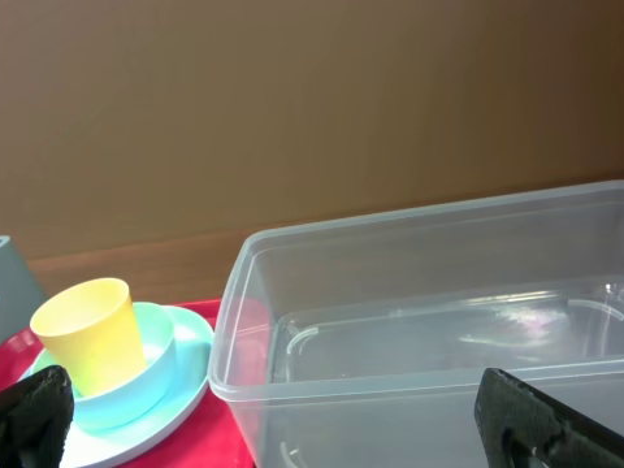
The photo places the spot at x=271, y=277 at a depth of 382mm.
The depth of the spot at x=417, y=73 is 548mm.
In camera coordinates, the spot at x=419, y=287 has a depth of 391mm.
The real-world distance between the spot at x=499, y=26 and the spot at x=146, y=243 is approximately 566mm.
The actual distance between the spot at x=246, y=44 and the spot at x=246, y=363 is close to 409mm.
